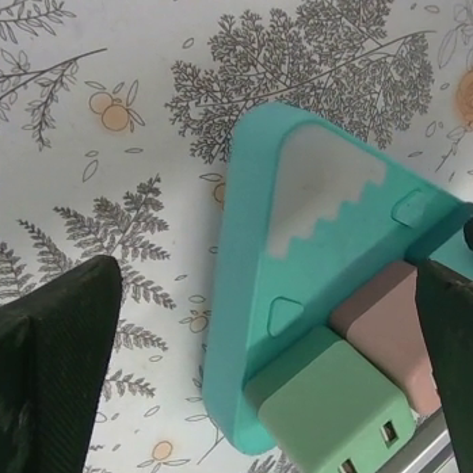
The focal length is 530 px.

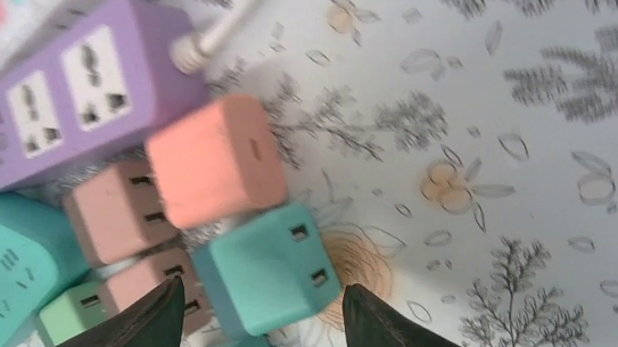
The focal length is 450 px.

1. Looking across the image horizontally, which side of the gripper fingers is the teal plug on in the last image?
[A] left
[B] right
[A]
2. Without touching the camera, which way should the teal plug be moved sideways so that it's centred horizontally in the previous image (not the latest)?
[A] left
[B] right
[A]
